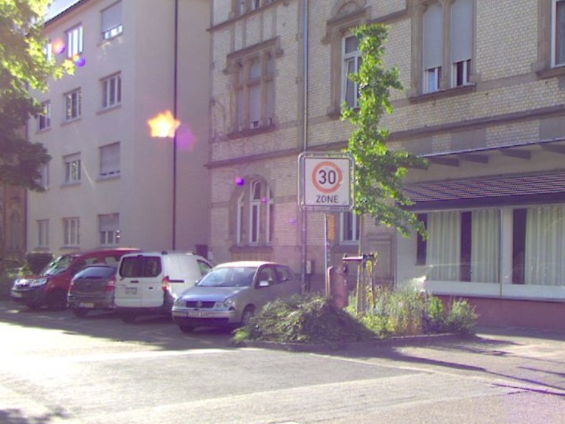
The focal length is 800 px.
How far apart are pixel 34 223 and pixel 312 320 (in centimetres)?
3180

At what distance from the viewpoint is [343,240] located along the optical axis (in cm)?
2250

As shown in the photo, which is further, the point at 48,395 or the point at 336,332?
the point at 336,332

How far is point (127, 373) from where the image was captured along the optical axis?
9719 millimetres

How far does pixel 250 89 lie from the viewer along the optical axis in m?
26.3

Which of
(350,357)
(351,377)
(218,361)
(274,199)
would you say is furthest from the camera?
(274,199)

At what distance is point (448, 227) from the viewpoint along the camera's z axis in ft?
64.0

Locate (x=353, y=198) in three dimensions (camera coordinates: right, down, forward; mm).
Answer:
(1398, -249, 15460)

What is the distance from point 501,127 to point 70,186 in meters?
25.3

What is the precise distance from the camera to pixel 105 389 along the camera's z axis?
8745 millimetres

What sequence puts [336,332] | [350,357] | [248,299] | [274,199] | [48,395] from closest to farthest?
[48,395]
[350,357]
[336,332]
[248,299]
[274,199]

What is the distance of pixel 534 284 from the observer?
16924 mm

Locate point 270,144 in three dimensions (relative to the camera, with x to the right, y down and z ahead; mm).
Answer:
(-336, -1993, 24901)

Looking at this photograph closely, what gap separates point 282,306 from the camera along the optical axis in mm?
13843

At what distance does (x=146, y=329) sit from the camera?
17891mm

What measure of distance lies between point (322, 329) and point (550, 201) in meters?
6.35

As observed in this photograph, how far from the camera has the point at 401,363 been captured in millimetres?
11000

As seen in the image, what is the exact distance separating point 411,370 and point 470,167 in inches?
364

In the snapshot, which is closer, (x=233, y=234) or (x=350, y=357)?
(x=350, y=357)

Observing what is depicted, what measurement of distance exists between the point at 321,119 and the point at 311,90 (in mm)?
973

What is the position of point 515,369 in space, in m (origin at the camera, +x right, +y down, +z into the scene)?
(3.14, 2.04, 10.39)

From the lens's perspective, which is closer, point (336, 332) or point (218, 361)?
point (218, 361)

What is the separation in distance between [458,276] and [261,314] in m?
6.88
